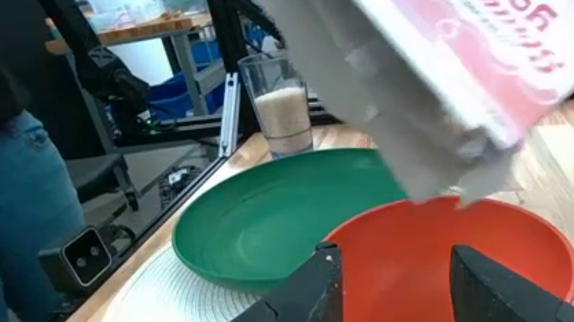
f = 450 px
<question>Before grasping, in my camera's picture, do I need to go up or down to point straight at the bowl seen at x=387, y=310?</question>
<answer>down</answer>
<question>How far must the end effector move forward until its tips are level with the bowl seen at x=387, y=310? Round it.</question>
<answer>16 cm</answer>
